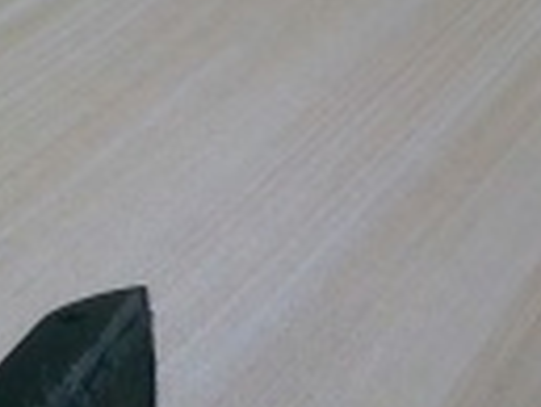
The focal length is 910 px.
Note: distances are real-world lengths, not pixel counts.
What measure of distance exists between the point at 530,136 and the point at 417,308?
57 mm

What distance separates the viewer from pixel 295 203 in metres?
0.178

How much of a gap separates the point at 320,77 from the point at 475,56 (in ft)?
0.129

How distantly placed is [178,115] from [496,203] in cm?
6.7

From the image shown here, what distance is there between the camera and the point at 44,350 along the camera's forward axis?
0.086 metres

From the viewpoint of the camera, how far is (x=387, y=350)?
0.158 m

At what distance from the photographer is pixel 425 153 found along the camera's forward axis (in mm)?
192

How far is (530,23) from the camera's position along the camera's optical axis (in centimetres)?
22.5

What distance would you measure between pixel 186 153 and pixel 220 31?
0.038 meters

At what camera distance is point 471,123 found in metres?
0.199

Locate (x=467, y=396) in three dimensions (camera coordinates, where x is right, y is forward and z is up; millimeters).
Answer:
(34, 154, -34)

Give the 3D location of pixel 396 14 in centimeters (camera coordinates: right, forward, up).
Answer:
(3.1, 22.0, 4.5)

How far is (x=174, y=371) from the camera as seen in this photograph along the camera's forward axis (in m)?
0.152

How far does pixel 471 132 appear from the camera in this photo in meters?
0.197

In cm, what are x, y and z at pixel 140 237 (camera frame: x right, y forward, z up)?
(-2.3, 16.9, -0.6)

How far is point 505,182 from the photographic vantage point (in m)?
0.189

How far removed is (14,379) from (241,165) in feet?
0.351

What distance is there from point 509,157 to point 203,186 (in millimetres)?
66
